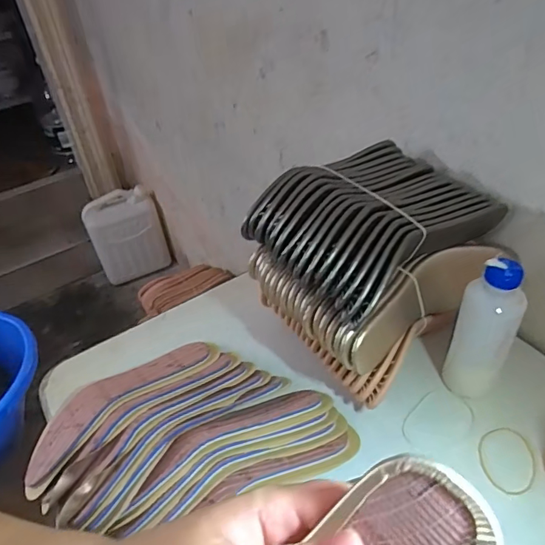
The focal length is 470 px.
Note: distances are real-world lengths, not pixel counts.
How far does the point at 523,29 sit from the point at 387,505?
0.436 metres

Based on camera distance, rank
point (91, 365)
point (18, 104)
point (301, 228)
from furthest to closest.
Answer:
point (18, 104), point (91, 365), point (301, 228)

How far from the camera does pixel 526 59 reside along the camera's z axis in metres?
0.440

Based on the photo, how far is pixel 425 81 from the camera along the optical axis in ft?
1.813

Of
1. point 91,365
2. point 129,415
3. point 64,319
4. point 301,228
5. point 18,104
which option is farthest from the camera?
point 18,104

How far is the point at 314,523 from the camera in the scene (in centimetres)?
20.3

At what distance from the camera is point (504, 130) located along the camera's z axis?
49.0 cm

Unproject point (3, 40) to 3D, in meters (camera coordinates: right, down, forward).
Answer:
(-1.264, -1.093, 2.227)

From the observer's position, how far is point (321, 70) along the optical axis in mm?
689

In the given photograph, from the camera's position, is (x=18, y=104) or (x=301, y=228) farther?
(x=18, y=104)

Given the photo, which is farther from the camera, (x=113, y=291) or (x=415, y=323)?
(x=113, y=291)

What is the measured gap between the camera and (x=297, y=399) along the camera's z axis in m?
0.521

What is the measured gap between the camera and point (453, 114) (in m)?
0.537

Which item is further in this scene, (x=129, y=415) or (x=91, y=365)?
(x=91, y=365)

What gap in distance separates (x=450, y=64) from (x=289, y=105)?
0.327 meters

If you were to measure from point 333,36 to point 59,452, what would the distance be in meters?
0.606

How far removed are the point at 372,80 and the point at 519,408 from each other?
43.3 centimetres

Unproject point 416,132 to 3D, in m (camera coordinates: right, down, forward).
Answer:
(0.181, -0.177, 0.595)

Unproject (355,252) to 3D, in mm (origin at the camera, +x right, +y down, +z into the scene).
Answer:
(74, -18, 425)

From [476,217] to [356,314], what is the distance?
185mm

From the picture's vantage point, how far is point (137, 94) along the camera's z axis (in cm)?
121.9

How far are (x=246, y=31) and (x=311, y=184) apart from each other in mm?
488

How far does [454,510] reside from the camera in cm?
17.3
